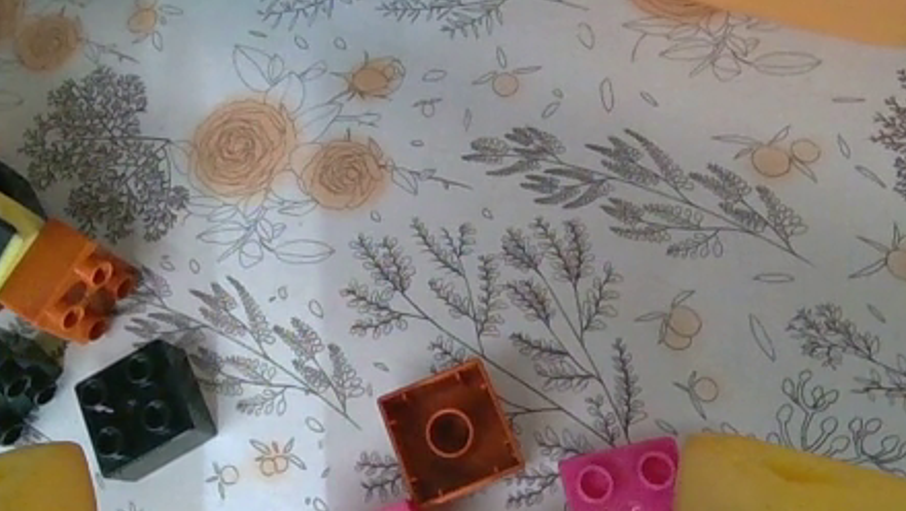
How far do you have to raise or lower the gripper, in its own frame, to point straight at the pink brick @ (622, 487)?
90 mm down
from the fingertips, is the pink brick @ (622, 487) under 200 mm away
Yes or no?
yes
